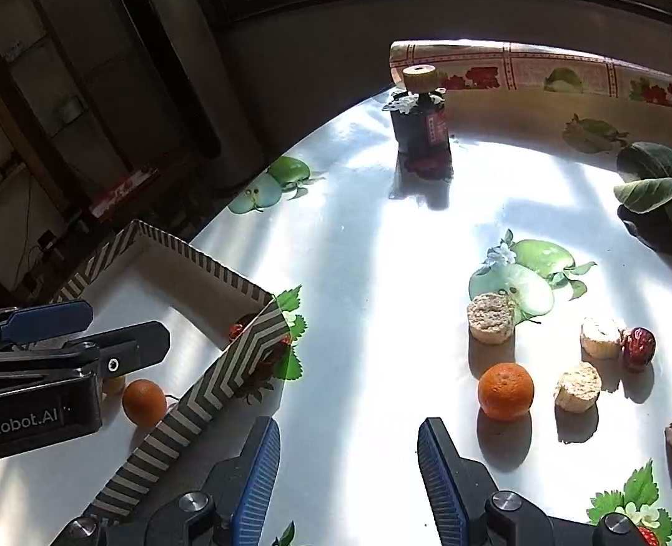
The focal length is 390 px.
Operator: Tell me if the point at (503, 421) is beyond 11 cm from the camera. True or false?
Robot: true
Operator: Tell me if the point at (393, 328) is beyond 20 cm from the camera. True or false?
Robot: true
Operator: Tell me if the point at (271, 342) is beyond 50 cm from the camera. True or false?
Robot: false
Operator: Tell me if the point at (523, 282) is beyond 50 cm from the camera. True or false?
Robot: false
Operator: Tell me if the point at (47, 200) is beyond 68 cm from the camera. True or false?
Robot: true
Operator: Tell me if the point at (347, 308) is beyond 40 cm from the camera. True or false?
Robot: false
